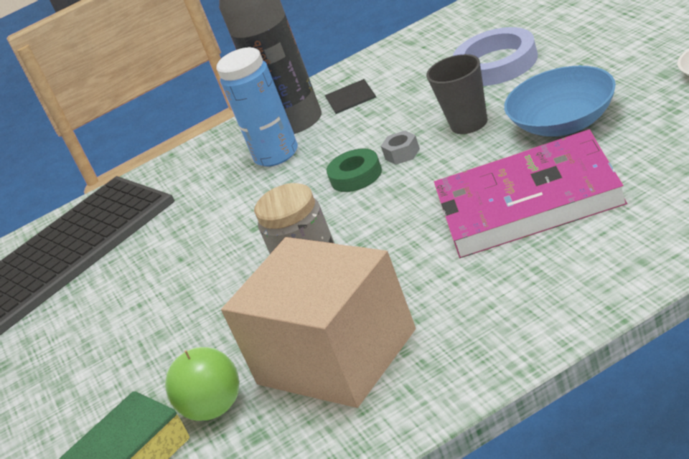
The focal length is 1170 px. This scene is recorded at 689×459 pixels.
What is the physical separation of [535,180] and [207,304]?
0.381 metres

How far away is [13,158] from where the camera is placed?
4099 mm

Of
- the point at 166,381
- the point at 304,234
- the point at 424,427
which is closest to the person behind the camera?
the point at 424,427

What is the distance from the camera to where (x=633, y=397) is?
2.278 m

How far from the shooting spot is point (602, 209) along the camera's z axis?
1202 mm

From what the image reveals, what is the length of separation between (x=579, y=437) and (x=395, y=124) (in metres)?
0.998

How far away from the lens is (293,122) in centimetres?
154.0

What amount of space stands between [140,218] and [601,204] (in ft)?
1.925

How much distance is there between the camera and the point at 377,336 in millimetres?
1091

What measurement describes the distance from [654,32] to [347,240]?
1.616 ft

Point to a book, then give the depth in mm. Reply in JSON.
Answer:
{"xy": [528, 193], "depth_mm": 1229}

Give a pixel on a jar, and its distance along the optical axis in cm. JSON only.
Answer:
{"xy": [257, 107], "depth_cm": 144.4}

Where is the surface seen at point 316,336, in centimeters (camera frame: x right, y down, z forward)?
(-2.5, 9.5, 103.9)

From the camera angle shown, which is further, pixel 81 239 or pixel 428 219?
pixel 81 239

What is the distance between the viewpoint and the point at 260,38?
1.472 meters

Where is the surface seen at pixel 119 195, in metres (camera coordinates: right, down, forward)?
(-0.294, -0.044, 1.528)

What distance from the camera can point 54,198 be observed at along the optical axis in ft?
12.312

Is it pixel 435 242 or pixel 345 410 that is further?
pixel 435 242

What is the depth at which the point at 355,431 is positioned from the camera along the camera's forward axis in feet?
3.460
